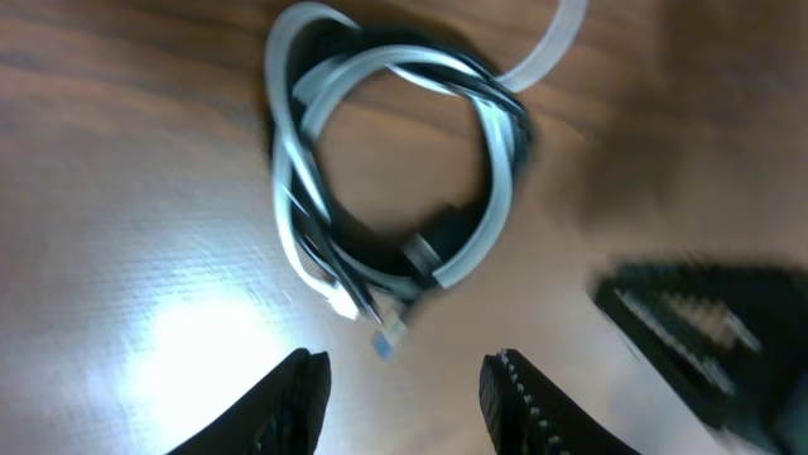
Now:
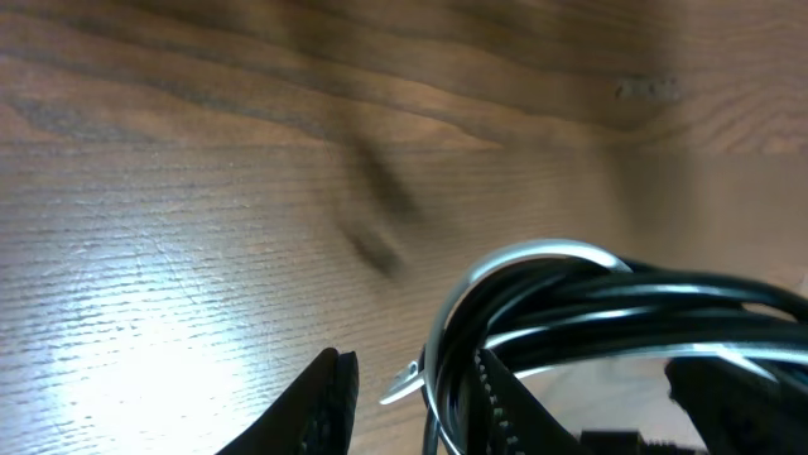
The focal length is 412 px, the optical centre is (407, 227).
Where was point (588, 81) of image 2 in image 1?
[678, 65]
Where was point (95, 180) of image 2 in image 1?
[258, 164]
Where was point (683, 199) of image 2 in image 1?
[766, 183]
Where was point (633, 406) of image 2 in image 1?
hidden
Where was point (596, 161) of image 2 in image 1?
[680, 145]
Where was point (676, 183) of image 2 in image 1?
[759, 167]
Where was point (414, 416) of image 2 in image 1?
hidden
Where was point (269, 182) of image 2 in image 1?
[392, 166]
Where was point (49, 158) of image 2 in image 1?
[226, 146]
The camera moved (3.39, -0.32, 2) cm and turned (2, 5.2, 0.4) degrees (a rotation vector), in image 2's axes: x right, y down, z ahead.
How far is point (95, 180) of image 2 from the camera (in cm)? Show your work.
Match in image 1: (258, 164)
Lens distortion: small
Without the rotation = (258, 164) rotated by (-2, -5.2, -0.4) degrees = (215, 178)
Disparity in x = 215 − 95 = 120 px
Pixels from centre = 215 − 407 = -192 px
Depth = (focal length × move right − pixels from centre × move ahead) / disparity = (412 × 3.39 − (-192) × 2) / 120 = (1396.68 − (-384)) / 120 = 1780.68 / 120 = 14.8 cm
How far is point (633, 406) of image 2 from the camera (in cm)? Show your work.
Match in image 1: hidden, so can't triangulate
Estimated depth ≈ 42.3 cm
